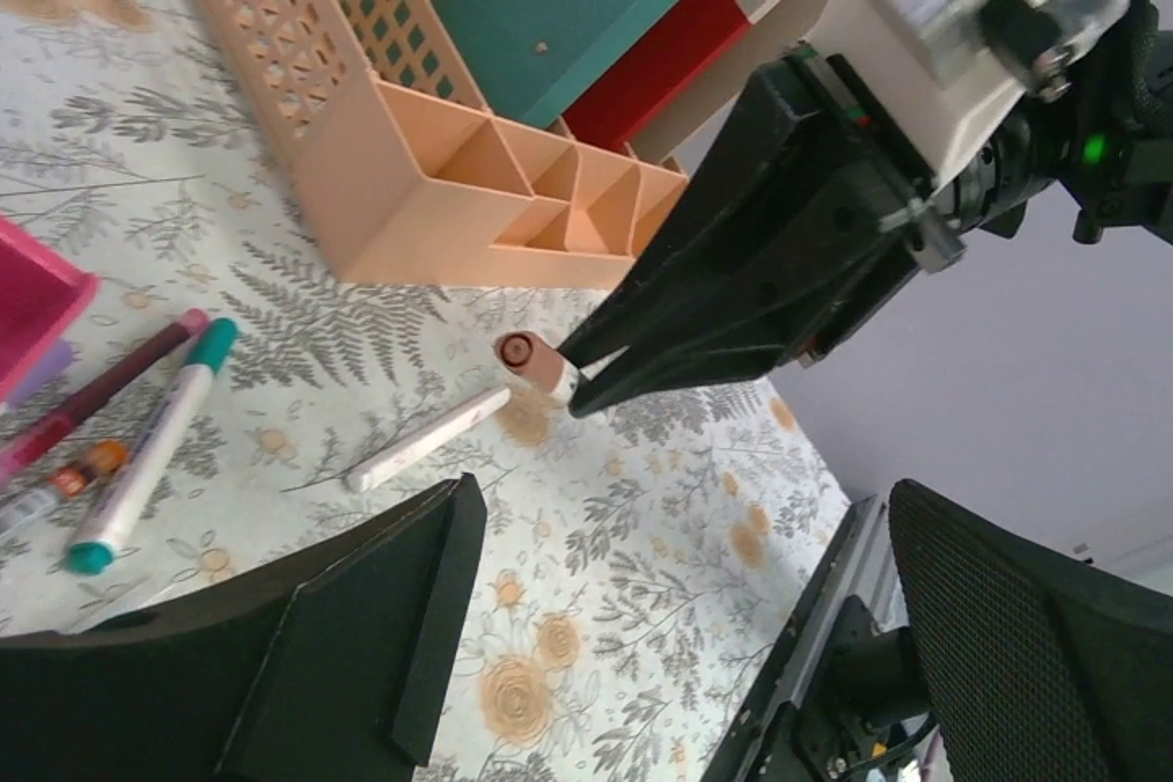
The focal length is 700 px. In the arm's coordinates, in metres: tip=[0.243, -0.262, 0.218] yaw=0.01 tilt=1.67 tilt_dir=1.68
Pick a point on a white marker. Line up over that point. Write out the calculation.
White marker: at (478, 408)
Going straight down, the gripper lands at: (258, 757)
Gap right in the image ≈ 0.033 m
Gap up in the image ≈ 0.203 m
Image right, in the arm's axes = (cos(yaw), sin(yaw)) = (cos(0.01), sin(0.01)) = (1.000, 0.010)
Image up, in the arm's axes = (-sin(yaw), cos(yaw)) = (-0.010, 1.000)
Move = gap right * image right + gap up * image up = 0.033 * (1.000, 0.010) + 0.203 * (-0.010, 1.000) = (0.031, 0.203) m
New position = tip + move = (0.243, -0.262) + (0.031, 0.203) = (0.274, -0.059) m
Length of the move = sqrt(0.031^2 + 0.203^2) = 0.205 m
Lined up before moving (within 0.02 m)? 0.205 >= 0.02, so no
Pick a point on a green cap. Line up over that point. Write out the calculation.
Green cap: at (210, 351)
Going straight down, the gripper lands at: (258, 757)
Gap right in the image ≈ -0.092 m
Gap up in the image ≈ 0.139 m
Image right, in the arm's axes = (cos(yaw), sin(yaw)) = (cos(0.01), sin(0.01)) = (1.000, 0.010)
Image up, in the arm's axes = (-sin(yaw), cos(yaw)) = (-0.010, 1.000)
Move = gap right * image right + gap up * image up = -0.092 * (1.000, 0.010) + 0.139 * (-0.010, 1.000) = (-0.093, 0.138) m
New position = tip + move = (0.243, -0.262) + (-0.093, 0.138) = (0.150, -0.124) m
Length of the move = sqrt((-0.093)^2 + 0.138^2) = 0.166 m
Lined up before moving (within 0.02 m)? 0.166 >= 0.02, so no
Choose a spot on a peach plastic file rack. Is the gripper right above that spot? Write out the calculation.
Peach plastic file rack: at (455, 196)
Going straight down, the gripper lands at: (258, 757)
Gap right in the image ≈ -0.048 m (measured in the arm's xy plane; from this camera angle, the point appears right of the landing spot)
Gap up in the image ≈ 0.245 m
Image right, in the arm's axes = (cos(yaw), sin(yaw)) = (cos(0.01), sin(0.01)) = (1.000, 0.010)
Image up, in the arm's axes = (-sin(yaw), cos(yaw)) = (-0.010, 1.000)
Move = gap right * image right + gap up * image up = -0.048 * (1.000, 0.010) + 0.245 * (-0.010, 1.000) = (-0.050, 0.245) m
New position = tip + move = (0.243, -0.262) + (-0.050, 0.245) = (0.193, -0.017) m
Length of the move = sqrt((-0.050)^2 + 0.245^2) = 0.250 m
Lined up (within 0.02 m)? 0.250 >= 0.02, so no
